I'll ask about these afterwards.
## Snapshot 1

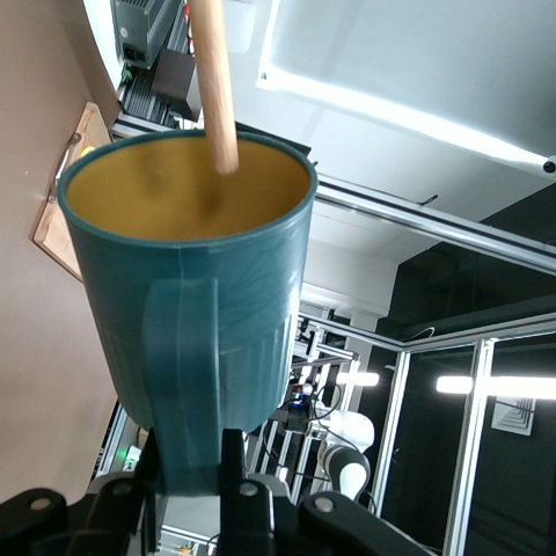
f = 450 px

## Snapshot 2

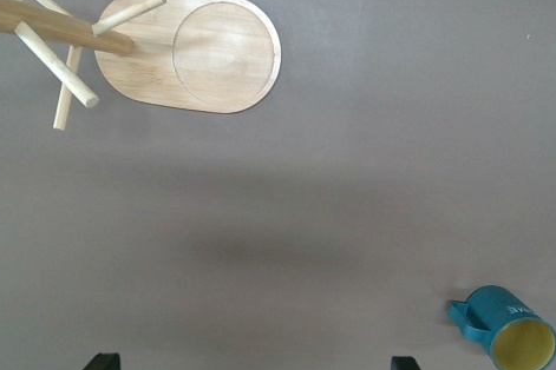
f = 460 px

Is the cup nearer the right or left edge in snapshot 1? left
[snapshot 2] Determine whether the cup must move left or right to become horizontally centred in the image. left
